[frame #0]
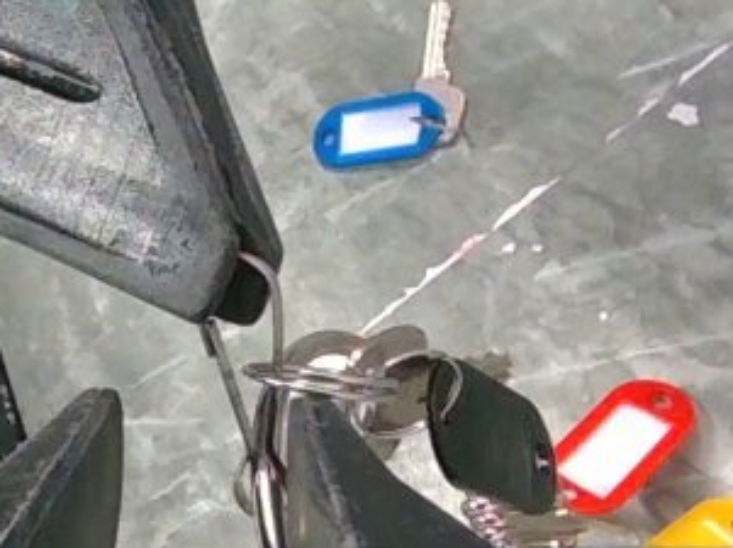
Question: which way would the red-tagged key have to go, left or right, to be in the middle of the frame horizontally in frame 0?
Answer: left

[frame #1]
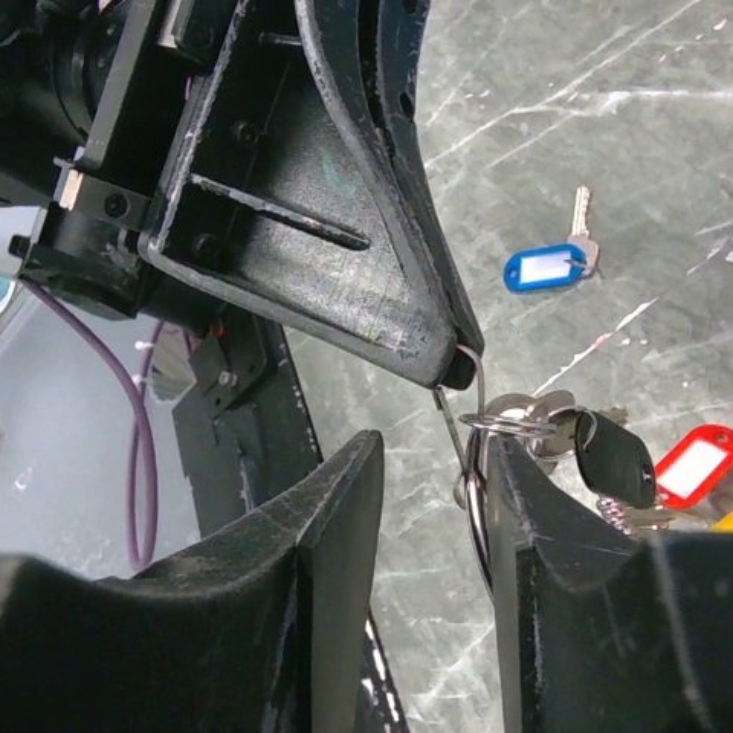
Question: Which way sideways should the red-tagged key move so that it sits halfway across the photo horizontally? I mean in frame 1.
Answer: left

